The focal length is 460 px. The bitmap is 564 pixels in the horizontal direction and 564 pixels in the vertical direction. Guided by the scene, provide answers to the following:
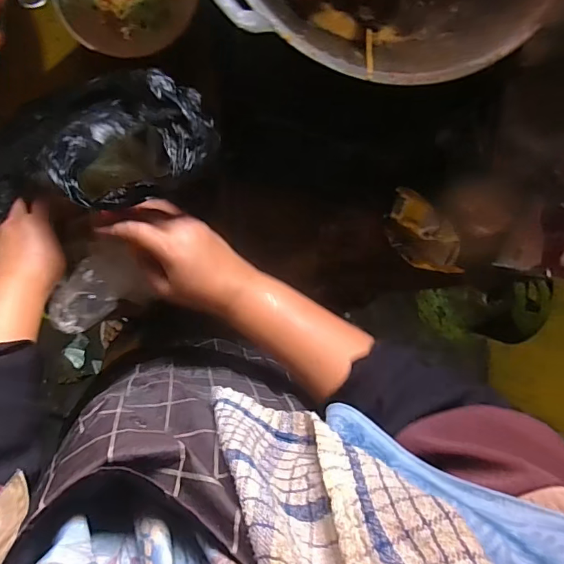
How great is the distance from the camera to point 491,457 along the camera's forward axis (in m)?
0.29

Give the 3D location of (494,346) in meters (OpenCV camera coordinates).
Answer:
(0.552, 0.172, 1.320)

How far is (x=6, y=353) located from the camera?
0.35m

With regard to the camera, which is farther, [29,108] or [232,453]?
[29,108]

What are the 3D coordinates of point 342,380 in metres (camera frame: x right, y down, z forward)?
(0.043, 0.075, 0.363)

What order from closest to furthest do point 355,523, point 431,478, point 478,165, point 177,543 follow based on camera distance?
1. point 355,523
2. point 177,543
3. point 431,478
4. point 478,165

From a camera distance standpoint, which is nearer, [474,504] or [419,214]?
[474,504]

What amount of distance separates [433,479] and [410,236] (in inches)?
16.78

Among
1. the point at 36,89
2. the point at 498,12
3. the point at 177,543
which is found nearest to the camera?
the point at 177,543

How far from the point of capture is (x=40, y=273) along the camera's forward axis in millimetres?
421

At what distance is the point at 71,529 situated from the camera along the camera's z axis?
19.2 centimetres

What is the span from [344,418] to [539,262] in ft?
1.77

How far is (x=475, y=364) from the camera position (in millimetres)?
1326

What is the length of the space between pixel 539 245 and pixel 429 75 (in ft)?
1.28

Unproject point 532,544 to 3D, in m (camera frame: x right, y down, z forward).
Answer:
(0.111, 0.119, 0.227)

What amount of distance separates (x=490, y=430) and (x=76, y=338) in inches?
42.71

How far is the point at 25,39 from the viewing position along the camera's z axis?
52.3cm

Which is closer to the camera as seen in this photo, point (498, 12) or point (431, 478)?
point (431, 478)

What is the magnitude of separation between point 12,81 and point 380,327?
1.08m

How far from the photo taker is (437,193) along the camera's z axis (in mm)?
639

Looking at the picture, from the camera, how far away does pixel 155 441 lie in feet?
0.75

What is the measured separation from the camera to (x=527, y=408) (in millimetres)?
1224

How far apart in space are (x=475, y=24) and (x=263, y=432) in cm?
44.7
